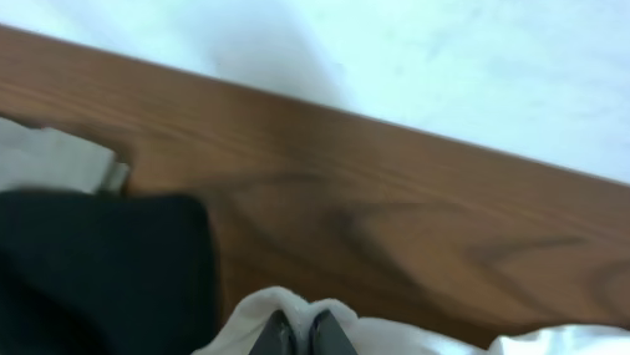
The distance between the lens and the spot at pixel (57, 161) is 24 centimetres.
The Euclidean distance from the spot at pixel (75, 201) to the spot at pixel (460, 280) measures 25 centimetres.
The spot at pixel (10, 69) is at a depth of 29 centimetres.
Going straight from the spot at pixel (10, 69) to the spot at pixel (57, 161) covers 12 centimetres.
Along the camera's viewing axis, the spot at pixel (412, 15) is 25 centimetres out.
